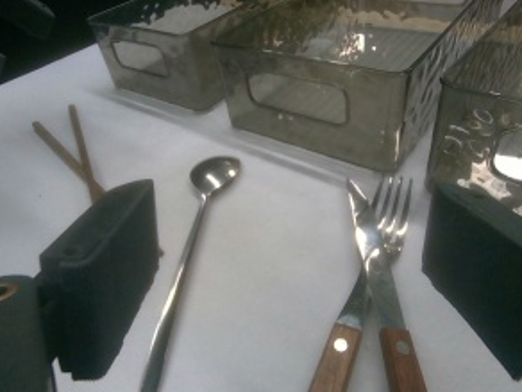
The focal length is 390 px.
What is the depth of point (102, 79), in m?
0.47
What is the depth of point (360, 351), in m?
0.18
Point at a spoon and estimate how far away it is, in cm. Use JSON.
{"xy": [215, 172], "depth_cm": 29.5}
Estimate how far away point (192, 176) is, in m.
0.29
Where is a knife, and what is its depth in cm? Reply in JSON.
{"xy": [344, 353], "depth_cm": 16.6}
